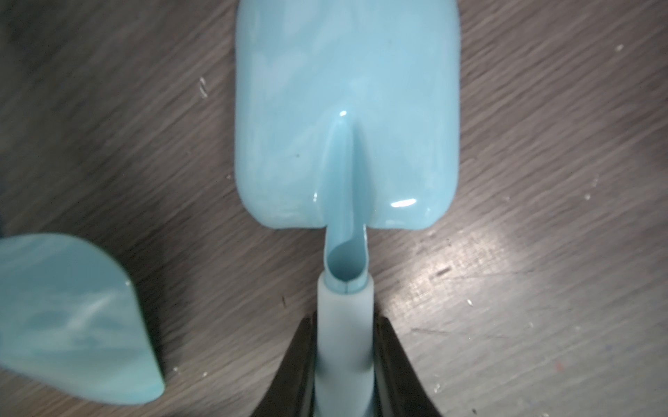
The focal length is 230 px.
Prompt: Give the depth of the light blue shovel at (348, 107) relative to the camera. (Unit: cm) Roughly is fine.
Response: roughly 6 cm

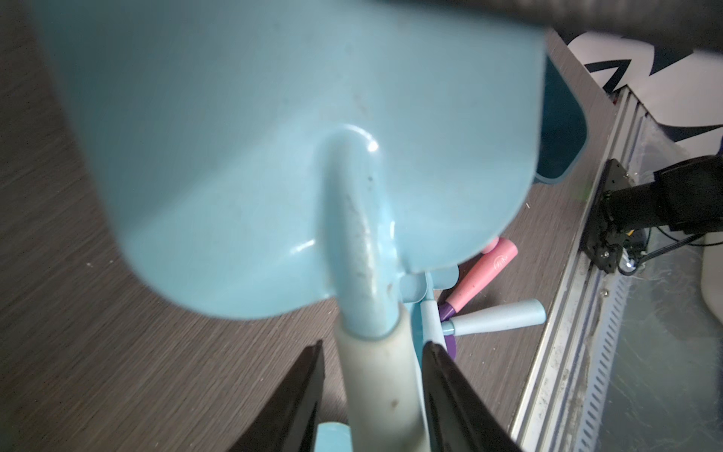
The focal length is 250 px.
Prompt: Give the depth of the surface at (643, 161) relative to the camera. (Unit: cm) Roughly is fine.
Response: roughly 51 cm

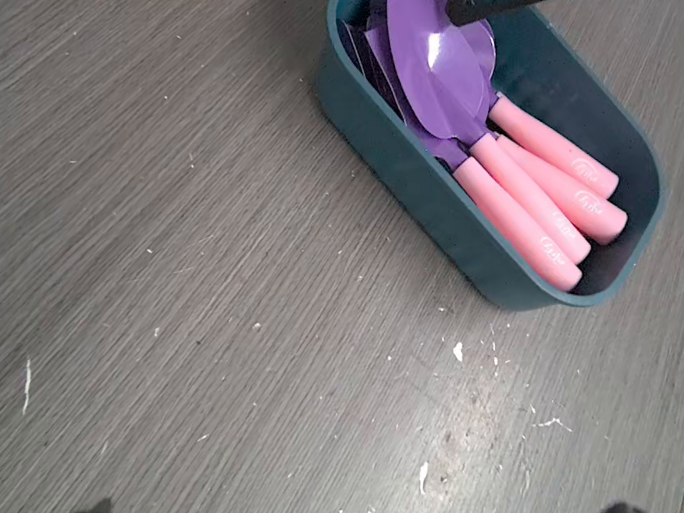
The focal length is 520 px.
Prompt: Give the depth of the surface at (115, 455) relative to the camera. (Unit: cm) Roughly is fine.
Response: roughly 25 cm

